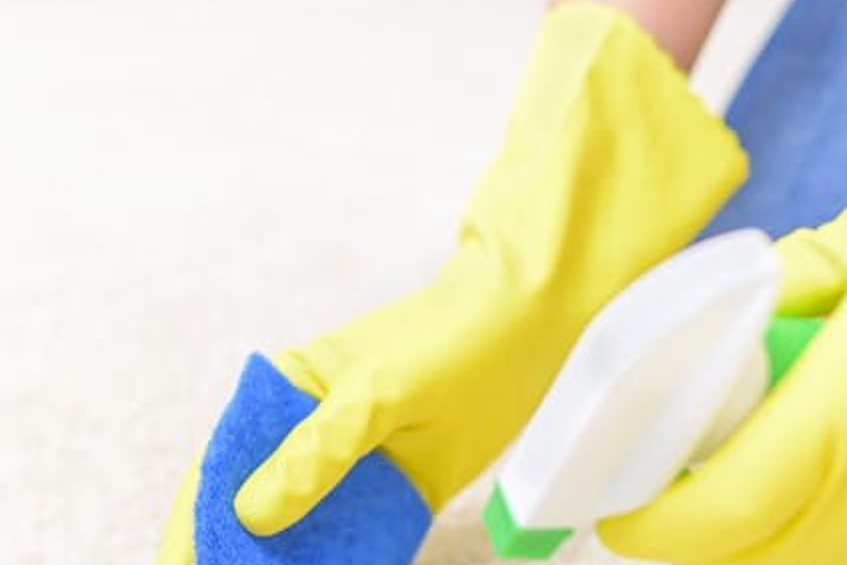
Q1. please estimate depth for the spot at <185, 317>
In cm, please. Roughly is fine.
A1. 88 cm.

Q2. If I'm looking through this camera, how far away is the yellow rubber glove @ <497, 281>, in cm? Roughly is fine.
A2. 67 cm.

Q3. I'd like to know the distance between the spray bottle @ <647, 391> and the yellow rubber glove @ <497, 281>. In cm, please. Roughly is fine.
A3. 15 cm.

Q4. What's the spatial distance between the spot at <749, 511> and the spot at <685, 367>, in cm? Roughly is fine.
A4. 4 cm.

